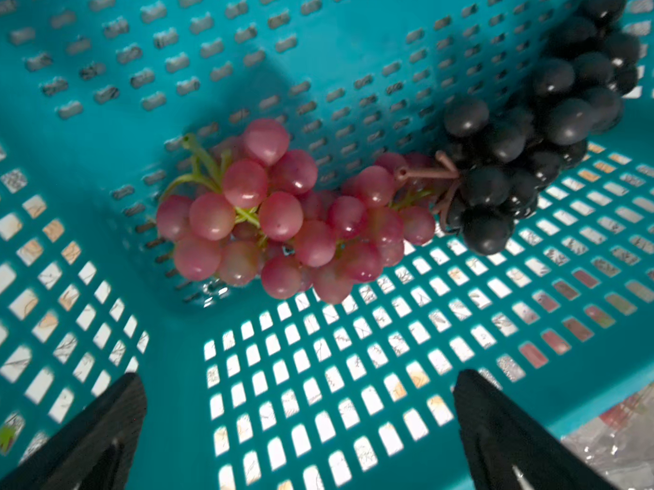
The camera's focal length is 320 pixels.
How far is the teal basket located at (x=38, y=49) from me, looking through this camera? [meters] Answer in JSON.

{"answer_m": 0.118}

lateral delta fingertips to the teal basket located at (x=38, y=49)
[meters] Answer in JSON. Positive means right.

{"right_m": -0.095}

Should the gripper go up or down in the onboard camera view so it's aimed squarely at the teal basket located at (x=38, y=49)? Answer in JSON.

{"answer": "up"}

